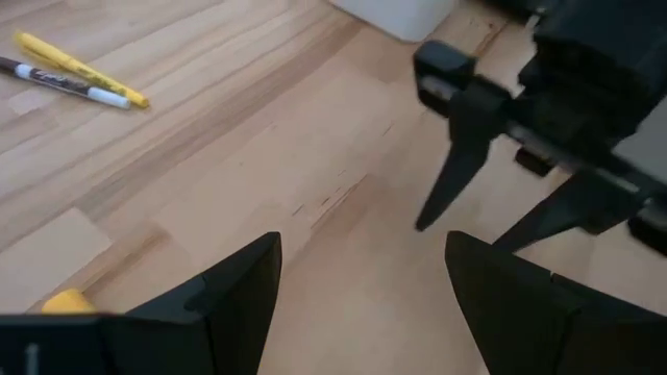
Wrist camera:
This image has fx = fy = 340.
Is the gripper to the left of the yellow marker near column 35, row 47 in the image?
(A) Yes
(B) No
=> B
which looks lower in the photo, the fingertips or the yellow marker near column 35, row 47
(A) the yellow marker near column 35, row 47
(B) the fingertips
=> B
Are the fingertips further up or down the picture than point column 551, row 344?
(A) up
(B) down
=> A
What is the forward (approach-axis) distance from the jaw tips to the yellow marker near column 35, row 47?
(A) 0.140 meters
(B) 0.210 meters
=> B
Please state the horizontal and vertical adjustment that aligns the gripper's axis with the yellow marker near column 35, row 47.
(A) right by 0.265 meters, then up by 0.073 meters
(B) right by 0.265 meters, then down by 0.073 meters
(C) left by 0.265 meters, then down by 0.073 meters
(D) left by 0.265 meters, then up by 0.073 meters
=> D
